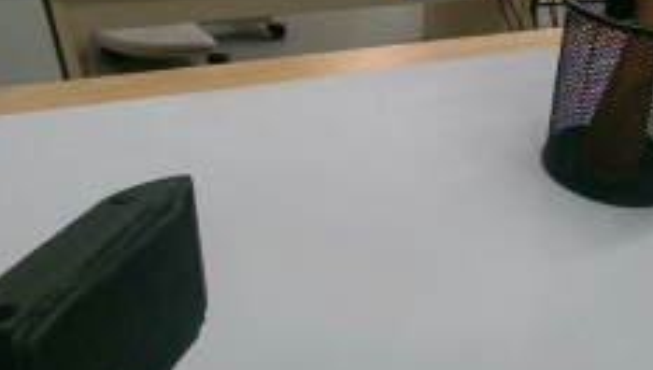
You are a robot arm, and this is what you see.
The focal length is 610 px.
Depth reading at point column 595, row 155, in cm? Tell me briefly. Roughly 29.8 cm.
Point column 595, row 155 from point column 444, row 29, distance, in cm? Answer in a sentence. The distance is about 179.8 cm.
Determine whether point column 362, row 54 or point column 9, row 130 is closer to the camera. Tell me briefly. point column 9, row 130
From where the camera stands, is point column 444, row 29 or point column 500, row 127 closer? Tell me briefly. Closer: point column 500, row 127
